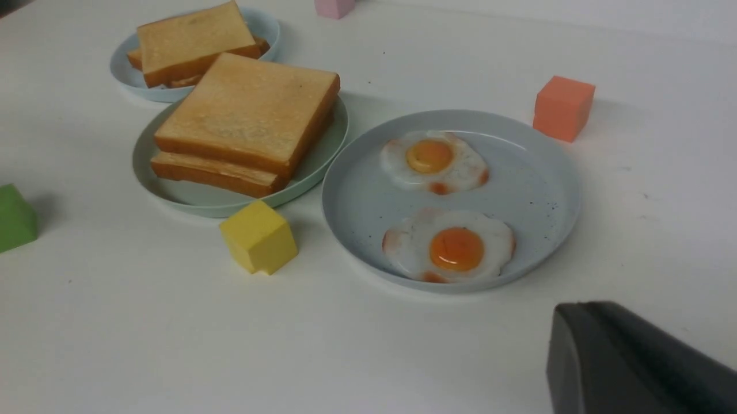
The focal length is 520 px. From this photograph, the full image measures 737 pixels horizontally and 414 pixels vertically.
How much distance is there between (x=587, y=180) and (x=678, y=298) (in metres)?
0.113

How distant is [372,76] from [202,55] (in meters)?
0.173

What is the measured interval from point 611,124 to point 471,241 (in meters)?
0.186

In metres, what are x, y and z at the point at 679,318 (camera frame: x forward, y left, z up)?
(0.312, -0.178, -0.061)

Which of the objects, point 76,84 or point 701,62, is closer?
point 701,62

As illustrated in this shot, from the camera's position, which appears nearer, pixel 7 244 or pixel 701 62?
pixel 7 244

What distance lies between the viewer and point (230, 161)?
0.421 meters

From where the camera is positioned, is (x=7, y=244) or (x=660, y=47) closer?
(x=7, y=244)

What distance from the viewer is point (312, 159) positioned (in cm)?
45.0

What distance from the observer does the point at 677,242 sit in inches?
13.79

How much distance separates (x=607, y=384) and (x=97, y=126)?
0.555 metres

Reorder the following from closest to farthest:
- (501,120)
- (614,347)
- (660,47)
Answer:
(614,347) < (501,120) < (660,47)

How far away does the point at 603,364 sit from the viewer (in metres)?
0.086

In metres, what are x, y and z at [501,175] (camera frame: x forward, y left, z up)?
(0.410, -0.095, 0.033)

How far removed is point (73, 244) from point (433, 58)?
14.80 inches

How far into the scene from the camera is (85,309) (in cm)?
36.5

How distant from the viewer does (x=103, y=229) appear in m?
0.419

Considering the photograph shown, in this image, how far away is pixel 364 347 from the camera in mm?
321

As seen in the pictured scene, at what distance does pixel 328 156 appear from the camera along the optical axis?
1.473 feet

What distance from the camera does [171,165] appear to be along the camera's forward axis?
0.438m

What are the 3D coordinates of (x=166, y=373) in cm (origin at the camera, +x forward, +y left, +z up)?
(32.4, 13.2, -9.7)

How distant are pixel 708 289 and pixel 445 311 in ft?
0.531

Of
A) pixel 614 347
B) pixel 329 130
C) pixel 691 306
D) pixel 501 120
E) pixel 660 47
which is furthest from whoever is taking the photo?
pixel 660 47
